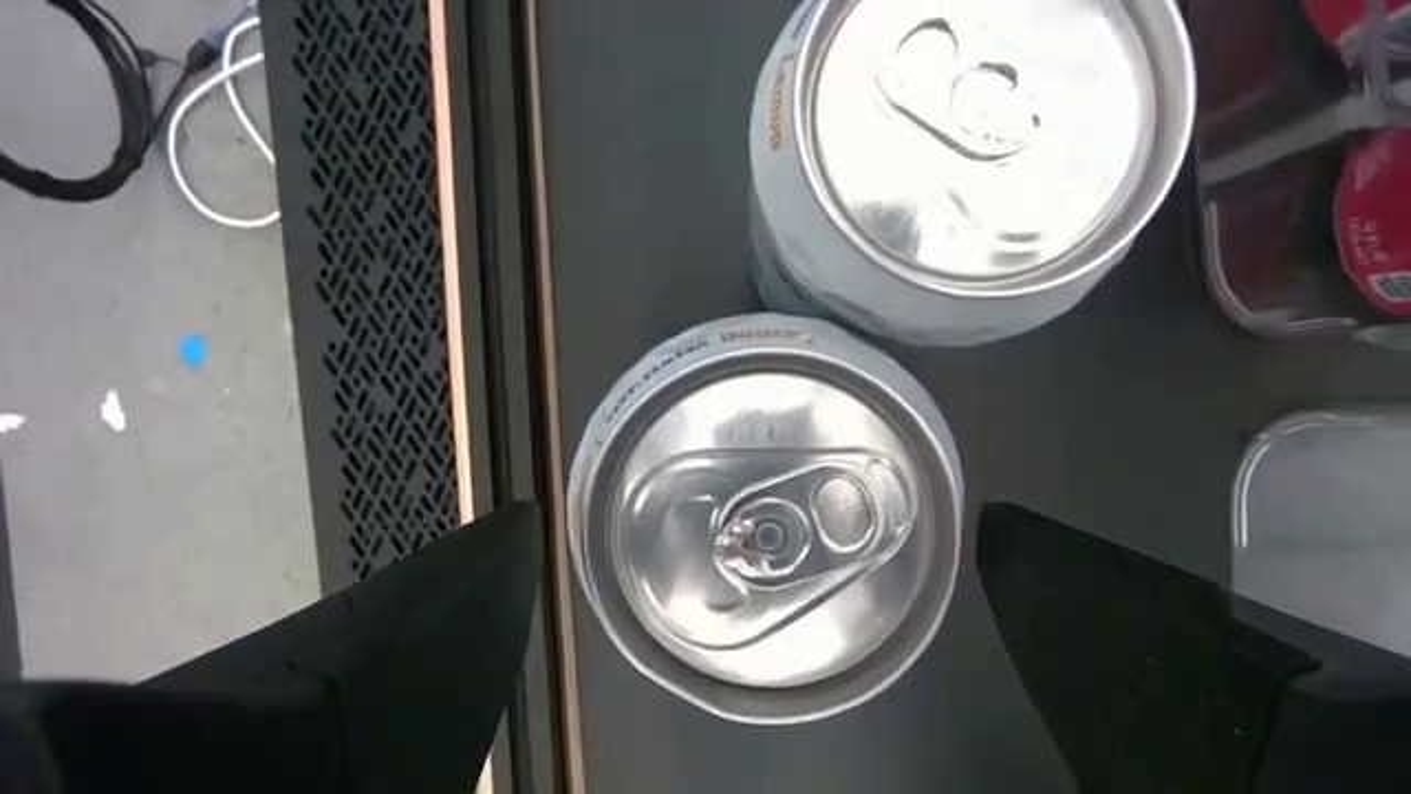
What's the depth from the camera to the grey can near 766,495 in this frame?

I'd say 3.7 in.

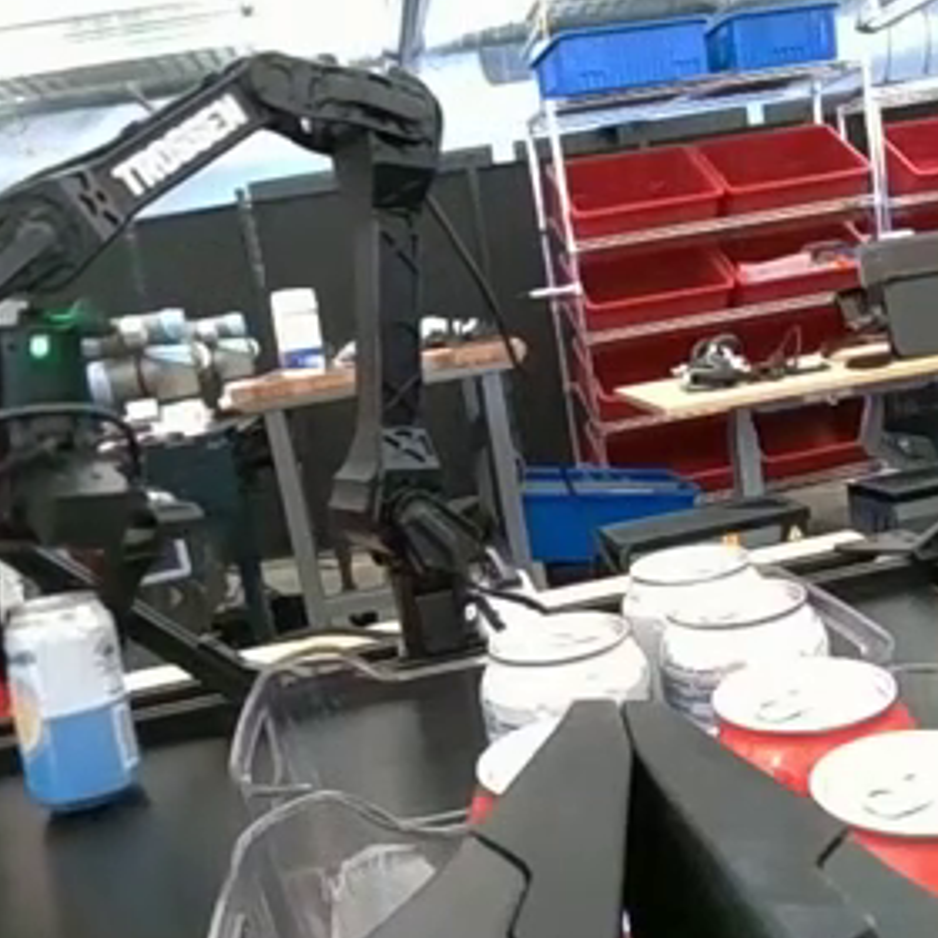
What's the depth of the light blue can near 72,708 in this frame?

I'd say 24.9 in.

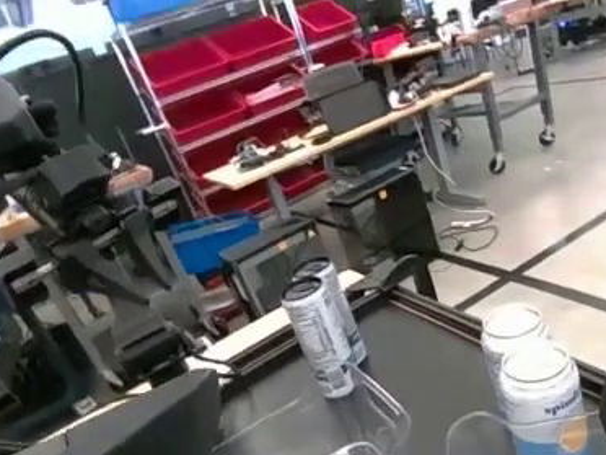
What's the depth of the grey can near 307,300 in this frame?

I'd say 24.4 in.

